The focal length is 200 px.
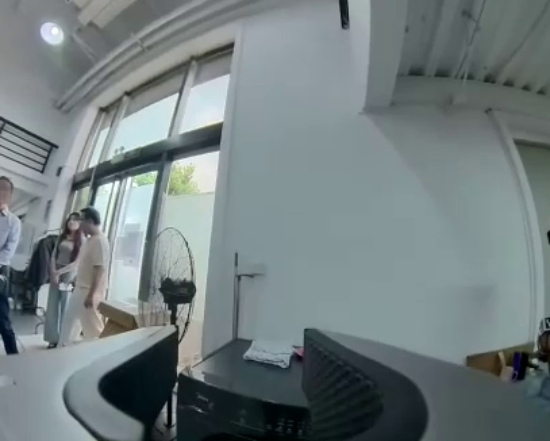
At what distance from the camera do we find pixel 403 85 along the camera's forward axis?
127.3cm

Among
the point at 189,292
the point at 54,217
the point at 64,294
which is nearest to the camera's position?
the point at 189,292

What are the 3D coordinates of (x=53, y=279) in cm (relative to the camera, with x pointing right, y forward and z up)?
(-224.2, 131.0, -59.8)

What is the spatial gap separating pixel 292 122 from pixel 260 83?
22.95 inches

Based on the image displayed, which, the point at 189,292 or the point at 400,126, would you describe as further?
the point at 400,126

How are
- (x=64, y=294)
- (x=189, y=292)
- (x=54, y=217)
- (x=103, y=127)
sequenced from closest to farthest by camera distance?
(x=189, y=292) < (x=64, y=294) < (x=54, y=217) < (x=103, y=127)

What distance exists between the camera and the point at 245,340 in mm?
927

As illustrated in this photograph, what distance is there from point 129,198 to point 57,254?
1.09 m

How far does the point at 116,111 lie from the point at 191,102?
166.3cm

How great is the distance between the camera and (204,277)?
1670mm

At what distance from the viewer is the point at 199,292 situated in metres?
1.63

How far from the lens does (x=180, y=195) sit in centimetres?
197.0

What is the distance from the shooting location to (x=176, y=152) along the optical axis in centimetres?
205.2

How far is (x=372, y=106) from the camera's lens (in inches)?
52.50

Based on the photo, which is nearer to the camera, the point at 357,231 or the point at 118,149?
the point at 357,231

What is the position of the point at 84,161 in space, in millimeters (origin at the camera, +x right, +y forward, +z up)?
(-3347, 2645, 1119)

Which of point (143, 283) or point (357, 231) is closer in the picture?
point (357, 231)

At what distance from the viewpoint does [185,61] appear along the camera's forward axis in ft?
8.24

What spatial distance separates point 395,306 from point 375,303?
12.1cm

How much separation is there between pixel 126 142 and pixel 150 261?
1947mm

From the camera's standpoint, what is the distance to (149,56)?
2.33 m

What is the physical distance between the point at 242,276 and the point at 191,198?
1.07m

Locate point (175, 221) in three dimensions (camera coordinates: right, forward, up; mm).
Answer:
(-1006, 1904, -1)
